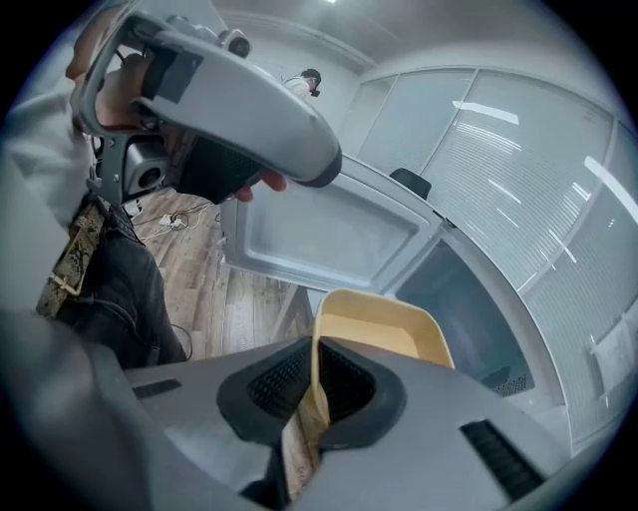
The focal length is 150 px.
Please tell me the depth of pixel (217,325) as seen from the camera.
76 cm
I'd like to know the distance between pixel (310,230) and pixel (313,264).
7 cm
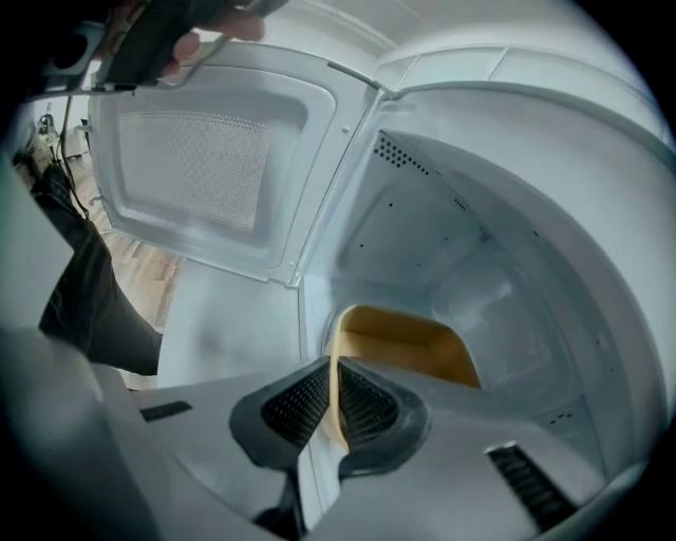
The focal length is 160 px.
Please tell me the depth of the yellow plastic container located at (407,344) as seen from the camera.
16 cm
I'd like to know the distance between pixel (354,300) and the yellow plastic container located at (407,344).
9 cm
